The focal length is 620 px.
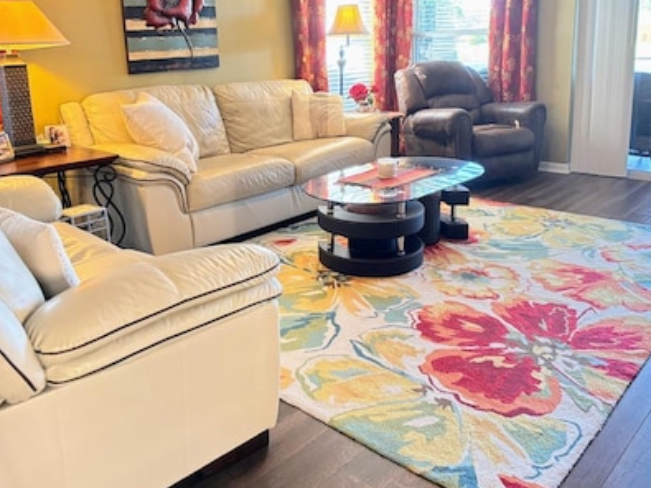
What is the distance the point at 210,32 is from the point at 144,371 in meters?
3.53

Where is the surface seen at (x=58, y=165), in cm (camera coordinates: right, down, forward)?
(-137, -40, 307)

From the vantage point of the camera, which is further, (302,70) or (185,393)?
(302,70)

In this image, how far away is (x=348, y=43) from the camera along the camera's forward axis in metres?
5.73

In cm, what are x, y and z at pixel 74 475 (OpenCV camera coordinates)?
(-58, 53, 143)

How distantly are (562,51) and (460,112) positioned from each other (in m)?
1.27

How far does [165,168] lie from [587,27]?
3831 mm

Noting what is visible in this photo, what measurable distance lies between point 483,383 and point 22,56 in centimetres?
312

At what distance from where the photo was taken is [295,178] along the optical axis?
399 centimetres

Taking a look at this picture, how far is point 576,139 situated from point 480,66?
1110 mm

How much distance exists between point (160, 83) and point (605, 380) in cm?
335

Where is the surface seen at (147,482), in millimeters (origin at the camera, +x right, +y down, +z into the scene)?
(-453, 600, 1593)

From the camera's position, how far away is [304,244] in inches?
148

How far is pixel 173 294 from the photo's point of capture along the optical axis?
1500mm

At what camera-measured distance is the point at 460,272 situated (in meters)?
3.26

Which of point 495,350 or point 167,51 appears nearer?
point 495,350

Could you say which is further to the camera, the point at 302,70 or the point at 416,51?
the point at 416,51

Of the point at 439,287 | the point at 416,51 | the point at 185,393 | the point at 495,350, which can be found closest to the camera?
the point at 185,393

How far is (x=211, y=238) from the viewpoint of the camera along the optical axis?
3.65 meters

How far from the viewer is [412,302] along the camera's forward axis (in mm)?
2913

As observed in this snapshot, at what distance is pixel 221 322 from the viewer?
1.65 metres

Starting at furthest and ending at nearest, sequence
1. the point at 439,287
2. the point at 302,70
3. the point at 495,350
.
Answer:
the point at 302,70, the point at 439,287, the point at 495,350

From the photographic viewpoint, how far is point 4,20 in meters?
2.83
